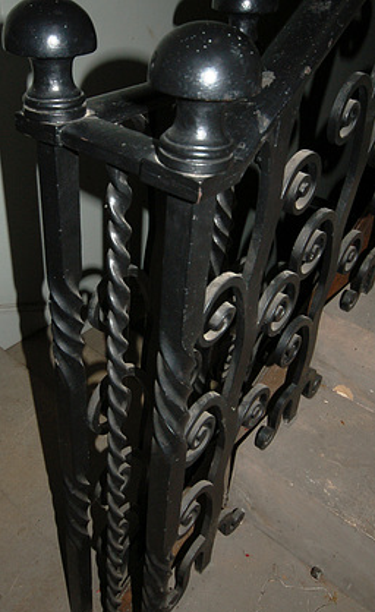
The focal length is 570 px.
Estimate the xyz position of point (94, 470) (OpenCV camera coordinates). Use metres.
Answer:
(-0.29, 0.50, 1.77)

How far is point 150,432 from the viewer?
4.11 ft

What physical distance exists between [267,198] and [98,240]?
69.5 inches

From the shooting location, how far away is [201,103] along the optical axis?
58cm

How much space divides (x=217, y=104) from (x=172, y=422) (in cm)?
46

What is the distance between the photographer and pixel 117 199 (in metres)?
0.77

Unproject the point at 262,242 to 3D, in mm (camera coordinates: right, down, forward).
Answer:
(110, -94, 825)

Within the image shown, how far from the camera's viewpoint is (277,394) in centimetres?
135

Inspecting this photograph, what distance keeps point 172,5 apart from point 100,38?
385 mm

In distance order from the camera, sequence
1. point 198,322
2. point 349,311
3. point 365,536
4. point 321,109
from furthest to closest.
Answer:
point 321,109 → point 349,311 → point 365,536 → point 198,322

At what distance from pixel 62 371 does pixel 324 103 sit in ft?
9.25

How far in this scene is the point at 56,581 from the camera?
1.45m

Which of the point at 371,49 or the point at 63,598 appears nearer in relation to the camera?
the point at 63,598

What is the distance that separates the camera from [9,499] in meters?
1.59

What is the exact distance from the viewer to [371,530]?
1.24 m

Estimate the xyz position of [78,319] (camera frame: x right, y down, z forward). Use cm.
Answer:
(-18, 2, 94)

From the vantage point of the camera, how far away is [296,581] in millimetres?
1324

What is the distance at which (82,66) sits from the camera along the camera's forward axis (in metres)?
2.03

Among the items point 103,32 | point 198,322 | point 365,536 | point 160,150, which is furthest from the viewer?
point 103,32

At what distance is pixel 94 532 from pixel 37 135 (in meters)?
1.11

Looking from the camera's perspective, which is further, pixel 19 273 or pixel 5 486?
pixel 19 273

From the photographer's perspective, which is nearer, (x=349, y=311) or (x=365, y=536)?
(x=365, y=536)

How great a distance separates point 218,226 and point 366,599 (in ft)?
2.87
